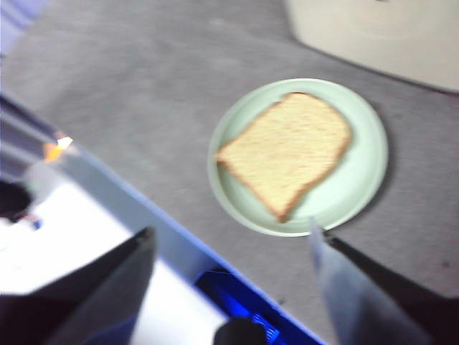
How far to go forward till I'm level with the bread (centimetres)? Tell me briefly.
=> Roughly 24.6cm.
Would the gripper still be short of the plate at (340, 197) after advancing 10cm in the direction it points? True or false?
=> True.
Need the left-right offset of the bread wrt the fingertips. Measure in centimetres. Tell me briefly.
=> 6.7cm right.
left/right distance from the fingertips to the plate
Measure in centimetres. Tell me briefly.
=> That's 11.4cm right.
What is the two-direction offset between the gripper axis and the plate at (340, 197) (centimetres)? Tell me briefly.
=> Move 11.4cm right and 8.1cm down.
